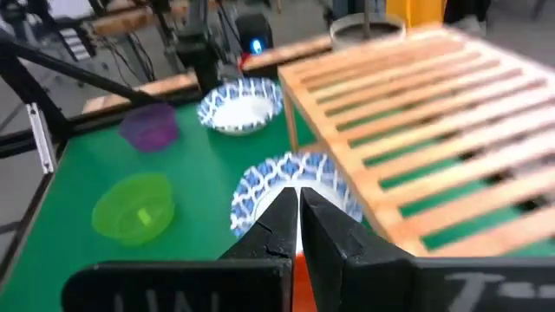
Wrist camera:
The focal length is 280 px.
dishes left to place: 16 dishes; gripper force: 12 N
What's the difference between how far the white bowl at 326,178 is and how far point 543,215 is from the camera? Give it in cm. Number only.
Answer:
25.1
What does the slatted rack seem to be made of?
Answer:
It seems to be made of wood.
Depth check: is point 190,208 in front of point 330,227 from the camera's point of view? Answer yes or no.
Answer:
No.
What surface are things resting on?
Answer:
They are resting on a green tabletop.
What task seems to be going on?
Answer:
Handling or sorting dishes
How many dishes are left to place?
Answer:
There are 16 dishes left to place.
